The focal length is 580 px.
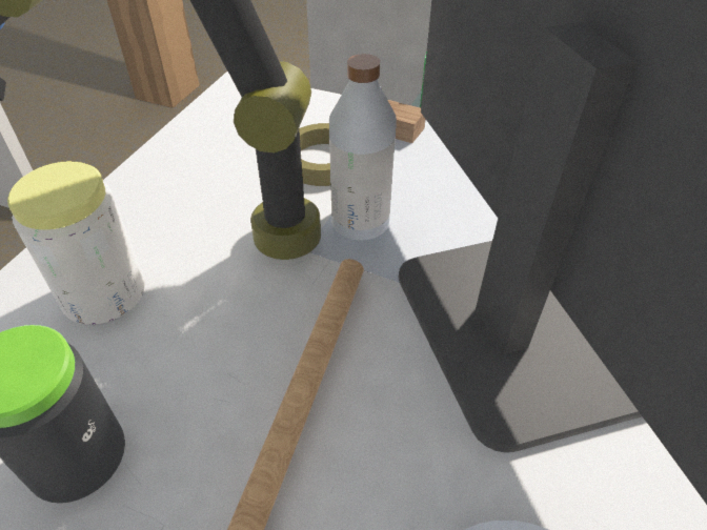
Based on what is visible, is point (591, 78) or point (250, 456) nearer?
point (591, 78)

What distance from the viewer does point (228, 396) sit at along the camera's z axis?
0.499m

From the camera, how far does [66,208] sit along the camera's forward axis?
1.502 feet

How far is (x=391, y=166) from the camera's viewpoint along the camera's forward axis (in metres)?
0.591

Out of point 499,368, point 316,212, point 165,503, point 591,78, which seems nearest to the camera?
point 591,78

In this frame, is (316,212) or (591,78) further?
(316,212)

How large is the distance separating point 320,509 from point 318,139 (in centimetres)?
47.7

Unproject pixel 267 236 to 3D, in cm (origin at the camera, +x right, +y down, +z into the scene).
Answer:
(-8.9, -3.0, 59.2)

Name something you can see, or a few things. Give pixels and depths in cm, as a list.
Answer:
- jar (78,241): 47.3 cm
- bottle (362,153): 55.4 cm
- monitor (620,231): 37.8 cm

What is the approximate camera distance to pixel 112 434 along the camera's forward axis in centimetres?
43.1

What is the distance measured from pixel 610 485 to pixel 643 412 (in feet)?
0.296

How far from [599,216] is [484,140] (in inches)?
6.30

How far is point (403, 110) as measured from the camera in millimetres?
766

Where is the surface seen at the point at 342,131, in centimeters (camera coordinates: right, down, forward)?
(-1.1, -12.6, 54.5)

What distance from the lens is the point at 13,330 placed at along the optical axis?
385 millimetres

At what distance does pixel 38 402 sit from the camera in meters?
0.349

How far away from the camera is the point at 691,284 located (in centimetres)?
33.1
